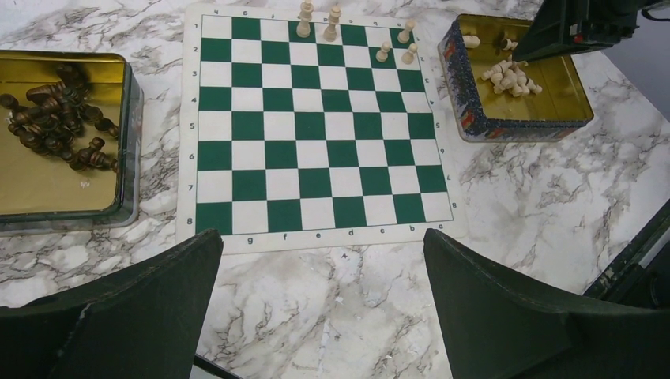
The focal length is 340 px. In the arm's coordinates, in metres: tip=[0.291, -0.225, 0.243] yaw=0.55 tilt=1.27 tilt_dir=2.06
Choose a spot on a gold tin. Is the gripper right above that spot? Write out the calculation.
Gold tin: pixel (57, 199)
Going straight down, the gripper lands at: (286, 294)
Offset right in the image ~ -0.233 m
Offset up in the image ~ 0.085 m
Image right, in the arm's axes = (cos(yaw), sin(yaw)) = (cos(0.55), sin(0.55)) = (0.853, 0.523)
Image up, in the arm's axes = (-sin(yaw), cos(yaw)) = (-0.523, 0.853)
Move = offset right * image right + offset up * image up = -0.233 * (0.853, 0.523) + 0.085 * (-0.523, 0.853) = (-0.243, -0.049) m
Target = tip + move = (0.291, -0.225) + (-0.243, -0.049) = (0.048, -0.274) m
Length of the move = sqrt((-0.243)**2 + (-0.049)**2) = 0.248 m
Lined up (within 0.02 m)? 0.248 >= 0.02, so no
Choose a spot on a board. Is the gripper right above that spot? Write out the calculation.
Board: pixel (317, 169)
Going straight down, the gripper lands at: (286, 294)
Offset right in the image ~ 0.028 m
Offset up in the image ~ 0.143 m
Image right, in the arm's axes = (cos(yaw), sin(yaw)) = (cos(0.55), sin(0.55)) = (0.853, 0.523)
Image up, in the arm's axes = (-sin(yaw), cos(yaw)) = (-0.523, 0.853)
Move = offset right * image right + offset up * image up = 0.028 * (0.853, 0.523) + 0.143 * (-0.523, 0.853) = (-0.051, 0.137) m
Target = tip + move = (0.291, -0.225) + (-0.051, 0.137) = (0.240, -0.088) m
Length of the move = sqrt((-0.051)**2 + 0.137**2) = 0.146 m
Lined up (within 0.02 m)? 0.146 >= 0.02, so no
